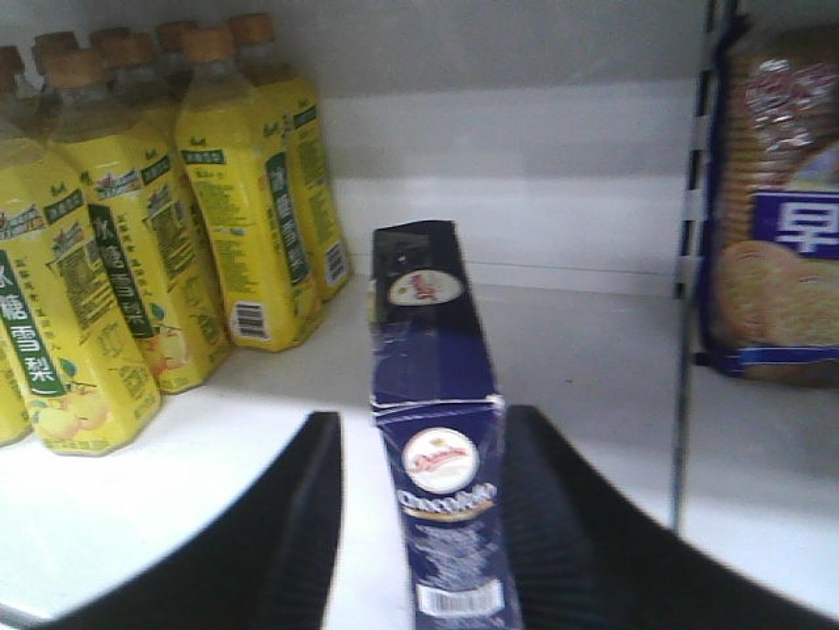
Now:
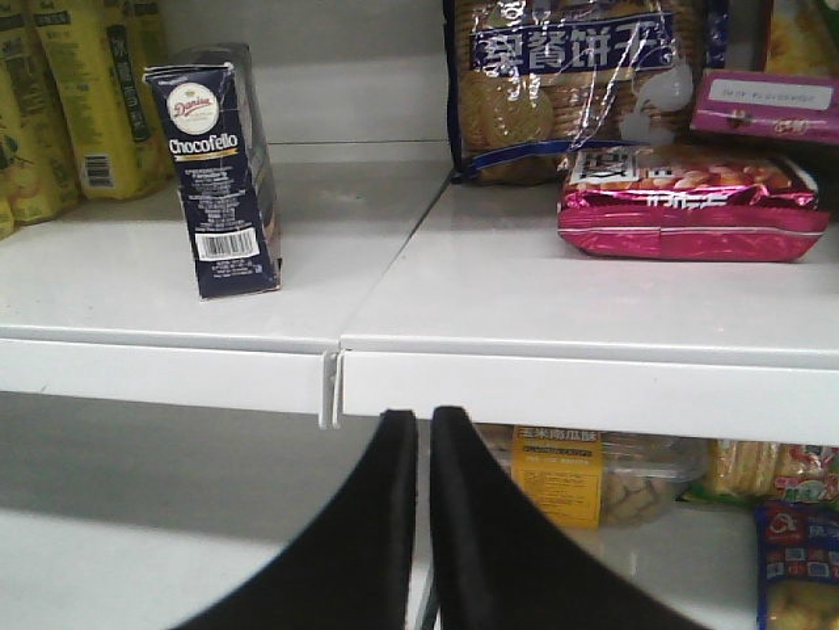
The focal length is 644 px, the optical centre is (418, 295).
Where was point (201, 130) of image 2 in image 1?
[449, 488]
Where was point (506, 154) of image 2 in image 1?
[794, 354]
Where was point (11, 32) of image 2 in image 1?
[157, 182]
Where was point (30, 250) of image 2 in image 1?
[182, 457]
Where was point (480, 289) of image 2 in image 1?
out of view
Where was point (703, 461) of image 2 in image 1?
out of view
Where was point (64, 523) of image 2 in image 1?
out of view
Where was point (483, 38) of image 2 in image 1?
[776, 202]
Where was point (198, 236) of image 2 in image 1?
[423, 589]
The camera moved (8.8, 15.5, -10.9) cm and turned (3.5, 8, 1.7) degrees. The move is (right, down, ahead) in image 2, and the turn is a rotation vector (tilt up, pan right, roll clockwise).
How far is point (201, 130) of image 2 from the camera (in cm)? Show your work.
In image 1: (449, 488)
Lens distortion: small
With the camera's turn undone = (449, 488) rotated by (-3.5, -8, -1.7) degrees = (365, 533)
Disparity in y = 533 - 130 = 403 px
Pixels from centre = 533 - 295 = 238 px
Depth = (focal length × move down - pixels from centre × move ahead) / disparity = (644 × 15.5 - 238 × (-10.9)) / 403 = (9982 - (-2594.2)) / 403 = 12576.2 / 403 = 31.2 cm
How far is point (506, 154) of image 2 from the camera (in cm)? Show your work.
In image 1: (794, 354)
Lens distortion: small
With the camera's turn undone = (794, 354) rotated by (-3.5, -8, -1.7) degrees = (686, 379)
Disparity in y = 379 - 154 = 225 px
Pixels from centre = 379 - 295 = 84 px
Depth = (focal length × move down - pixels from centre × move ahead) / disparity = (644 × 15.5 - 84 × (-10.9)) / 225 = (9982 - (-915.6)) / 225 = 10897.6 / 225 = 48.4 cm
